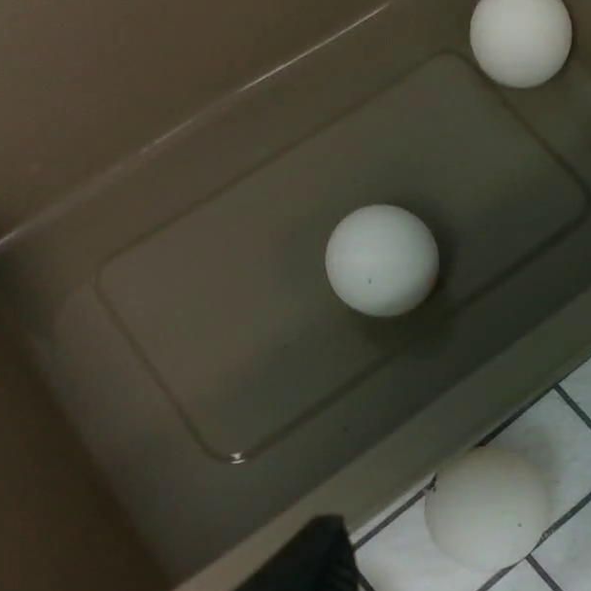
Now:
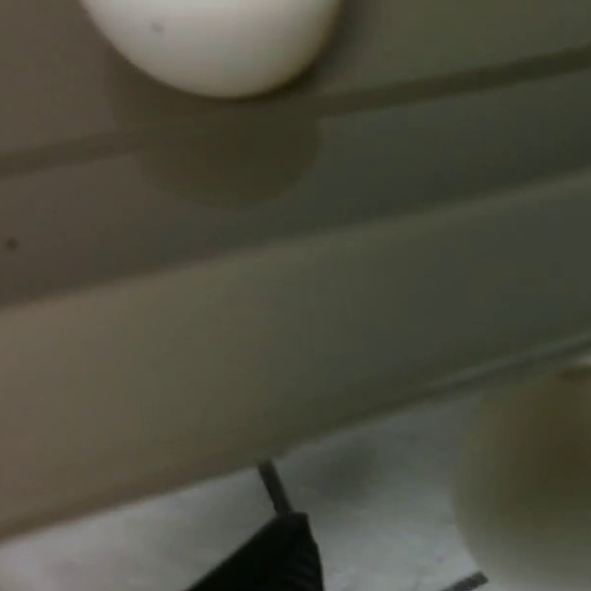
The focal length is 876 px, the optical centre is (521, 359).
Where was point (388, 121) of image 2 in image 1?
[471, 303]
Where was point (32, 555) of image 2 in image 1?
[386, 543]
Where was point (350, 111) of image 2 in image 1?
[452, 305]
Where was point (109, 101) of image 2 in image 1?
[352, 345]
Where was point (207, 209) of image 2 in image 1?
[406, 376]
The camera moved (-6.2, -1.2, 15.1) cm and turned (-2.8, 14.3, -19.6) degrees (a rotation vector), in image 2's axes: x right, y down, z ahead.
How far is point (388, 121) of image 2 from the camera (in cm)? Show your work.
In image 1: (471, 303)
Lens distortion: small
Corrected for the turn = (471, 303) rotated by (2.8, -14.3, 19.6) degrees = (278, 204)
Parallax in x = 278 − 388 = -110 px
Pixels from centre = 278 − 521 = -243 px
Depth = (focal length × move right − pixels from centre × move ahead) / parallax = (876 × (-6.2) − (-243) × 15.1) / (-110) = (-5431.2 − (-3669.3)) / (-110) = -1761.9 / (-110) = 16.0 cm
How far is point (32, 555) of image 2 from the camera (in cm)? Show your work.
In image 1: (386, 543)
Lens distortion: small
Corrected for the turn = (386, 543) rotated by (2.8, -14.3, 19.6) degrees = (102, 414)
Parallax in y = 414 − 555 = -141 px
Pixels from centre = 414 − 359 = 55 px
Depth = (focal length × move down − pixels from centre × move ahead) / parallax = (876 × (-1.2) − 55 × 15.1) / (-141) = (-1051.2 − 830.5) / (-141) = -1881.7 / (-141) = 13.3 cm
